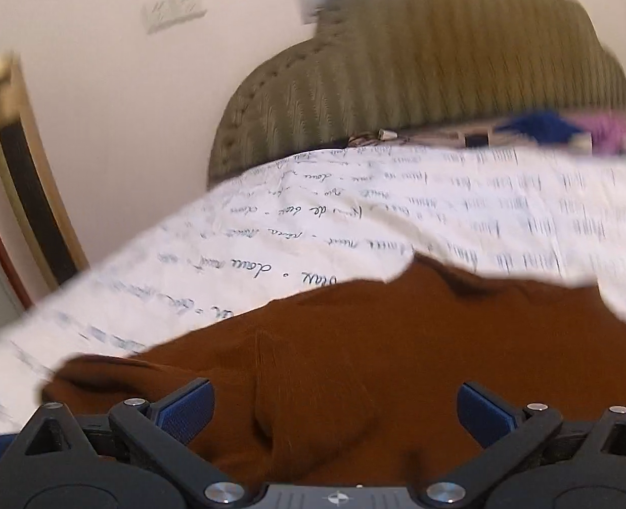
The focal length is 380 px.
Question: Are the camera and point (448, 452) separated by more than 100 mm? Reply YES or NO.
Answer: YES

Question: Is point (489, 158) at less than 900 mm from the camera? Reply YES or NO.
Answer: YES

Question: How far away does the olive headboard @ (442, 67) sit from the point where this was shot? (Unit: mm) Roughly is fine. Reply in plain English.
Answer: Looks like 1095 mm.

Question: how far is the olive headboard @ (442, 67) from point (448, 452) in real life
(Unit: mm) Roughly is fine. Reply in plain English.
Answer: Close to 1235 mm.

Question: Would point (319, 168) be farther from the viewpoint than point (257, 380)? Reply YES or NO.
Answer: YES

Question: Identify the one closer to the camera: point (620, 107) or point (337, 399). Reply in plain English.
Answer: Point (337, 399) is closer to the camera.

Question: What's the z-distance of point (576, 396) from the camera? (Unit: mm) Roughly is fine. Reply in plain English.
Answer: Point (576, 396) sits about 174 mm away.

